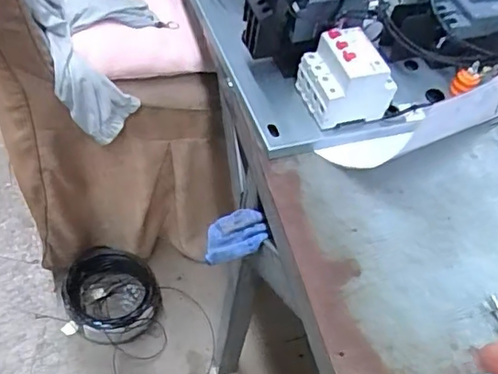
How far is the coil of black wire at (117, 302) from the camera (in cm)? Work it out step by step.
Opposite edges: (61, 296), (161, 296)
Actual size ≈ 21.1 cm
Apparent size = 161 − 61 = 100 px
Focal length ≈ 540 px
Distance = focal length × actual size / apparent size = 540 × 21.1 / 100 = 113.9 cm
